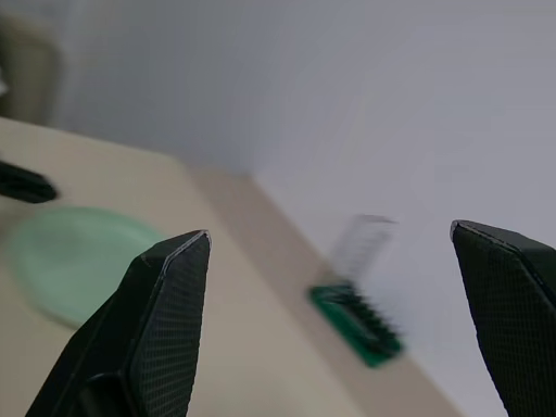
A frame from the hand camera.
depth check: the spot at pixel (x=317, y=260) beyond the spot at pixel (x=388, y=316)?
A. Yes B. No
Answer: A
Camera distance of the spot at pixel (x=358, y=408)?
A. 52.7 centimetres B. 113.8 centimetres
Answer: A
Tell me how far into the scene the spot at pixel (x=507, y=240) sits, measured from the camera.
A. 20.0 centimetres B. 7.9 centimetres C. 31.8 centimetres D. 12.6 centimetres
Answer: B
When you look at this picture and think about how far things are from the camera, which would you say is nearer, the spot at pixel (x=469, y=298) or the spot at pixel (x=130, y=343)?
A. the spot at pixel (x=130, y=343) B. the spot at pixel (x=469, y=298)
Answer: A
I'd like the distance from the camera to the spot at pixel (x=141, y=261).
A. 7.7 centimetres B. 14.1 centimetres C. 47.0 centimetres D. 25.7 centimetres
Answer: A
Estimate how far the spot at pixel (x=130, y=343) lies from the spot at pixel (x=358, y=408) in the physical scene.
A. 28.4 centimetres B. 53.4 centimetres
Answer: B
